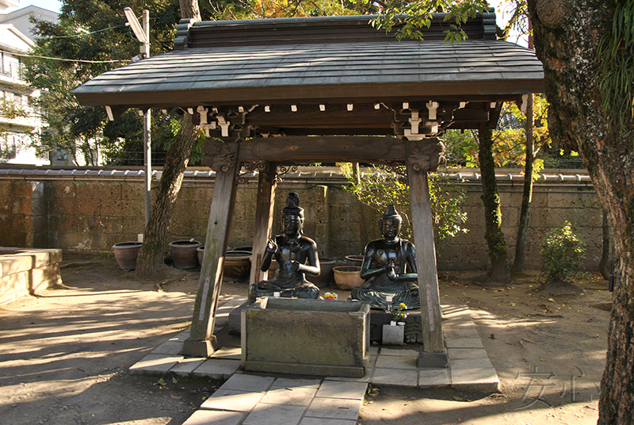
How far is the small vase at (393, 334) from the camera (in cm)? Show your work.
Edges: (382, 334), (404, 334)
Real size ~ 27.5 cm
Size in pixels = 404 - 382 = 22 px
Focal length ~ 440 px
Distance from the camera = focal length * real size / size in pixels = 440 * 27.5 / 22 = 550.0 cm
